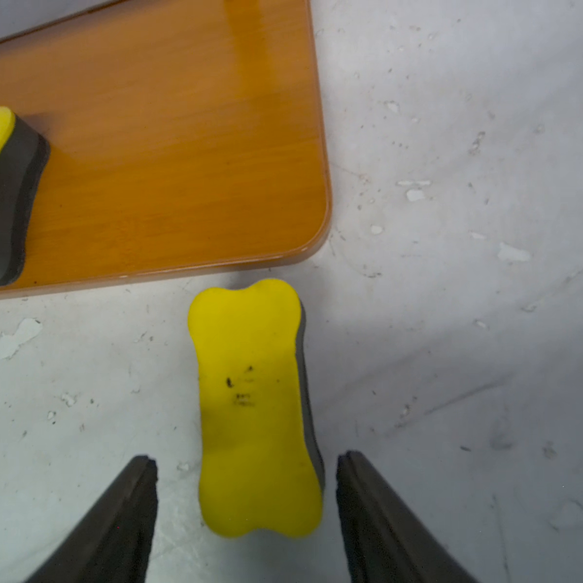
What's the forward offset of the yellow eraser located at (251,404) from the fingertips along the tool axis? 1.3 cm
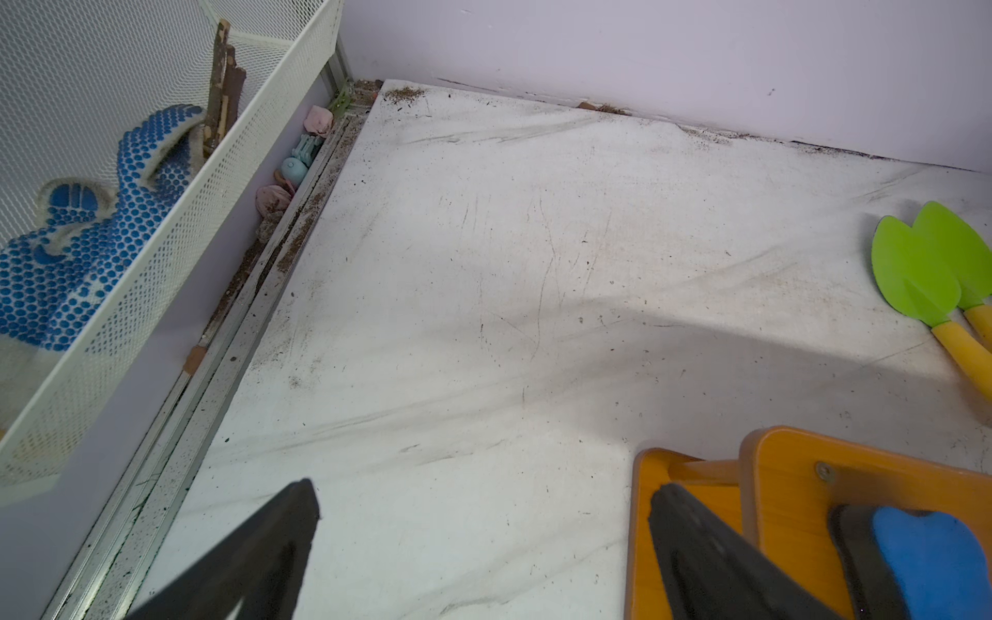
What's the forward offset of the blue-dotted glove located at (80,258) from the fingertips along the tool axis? 13.0 cm
